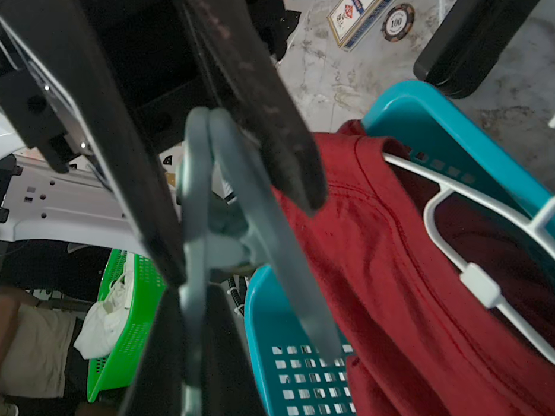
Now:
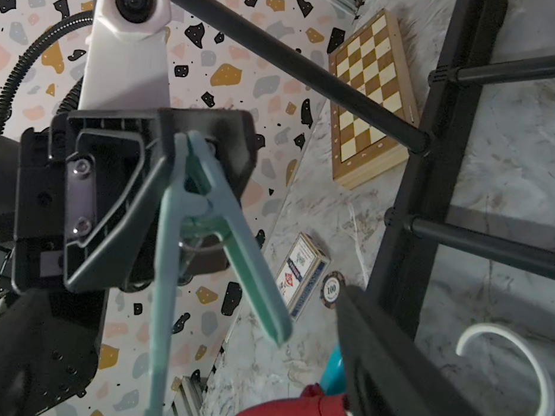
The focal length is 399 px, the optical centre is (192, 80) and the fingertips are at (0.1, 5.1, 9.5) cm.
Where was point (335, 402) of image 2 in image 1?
[373, 144]
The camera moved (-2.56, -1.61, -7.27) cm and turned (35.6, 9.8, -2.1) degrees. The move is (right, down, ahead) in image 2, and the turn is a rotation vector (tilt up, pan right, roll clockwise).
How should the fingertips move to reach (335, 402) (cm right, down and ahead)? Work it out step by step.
Match in image 1: (373, 144)
Lens distortion: small, but non-square pixels can throw off triangulation
Depth ≈ 27.1 cm
Right of the camera ≈ 9.7 cm
Down from the camera ≈ 20.4 cm
From the fingertips = (right, down, depth) - fingertips = (9.7, 20.4, 27.1) - (0.1, 5.1, 9.5) = (9.6, 15.3, 17.6) cm
If I closed now, would that point be between the fingertips? no
